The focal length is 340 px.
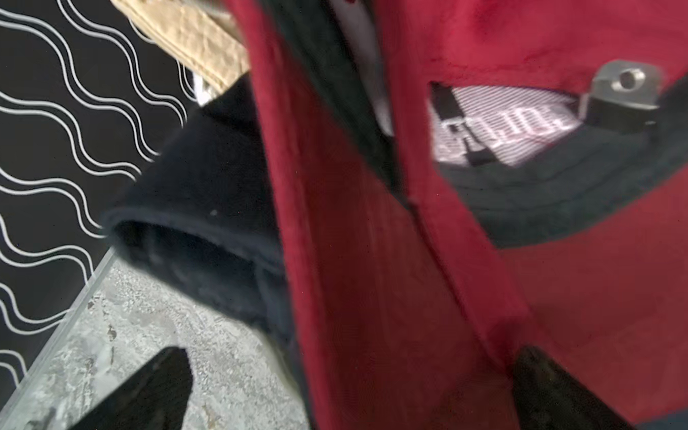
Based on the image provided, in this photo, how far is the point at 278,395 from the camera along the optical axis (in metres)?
0.201

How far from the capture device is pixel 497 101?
127mm

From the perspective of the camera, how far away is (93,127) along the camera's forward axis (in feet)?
0.937

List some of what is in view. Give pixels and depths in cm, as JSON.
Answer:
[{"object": "small silver metal buckle", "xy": [625, 93], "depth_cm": 11.4}]

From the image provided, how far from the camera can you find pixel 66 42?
9.88 inches

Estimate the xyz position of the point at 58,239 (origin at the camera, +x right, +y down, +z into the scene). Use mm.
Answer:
(-233, 17, 289)

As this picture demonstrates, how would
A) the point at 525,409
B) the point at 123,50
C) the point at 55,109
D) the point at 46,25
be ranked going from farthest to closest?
the point at 123,50 > the point at 55,109 > the point at 46,25 > the point at 525,409

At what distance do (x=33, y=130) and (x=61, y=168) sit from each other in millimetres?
33

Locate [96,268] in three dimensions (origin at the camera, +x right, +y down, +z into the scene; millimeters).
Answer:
(-223, 43, 321)

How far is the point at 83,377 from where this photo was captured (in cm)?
24.4

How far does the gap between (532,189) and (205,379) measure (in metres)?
0.202

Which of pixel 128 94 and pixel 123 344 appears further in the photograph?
pixel 128 94

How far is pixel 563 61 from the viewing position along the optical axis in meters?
0.119

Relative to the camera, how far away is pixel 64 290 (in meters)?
0.305

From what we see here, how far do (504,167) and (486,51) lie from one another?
0.042 meters

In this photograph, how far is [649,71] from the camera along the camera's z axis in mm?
112

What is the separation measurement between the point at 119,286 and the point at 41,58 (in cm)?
16.7

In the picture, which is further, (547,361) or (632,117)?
(632,117)
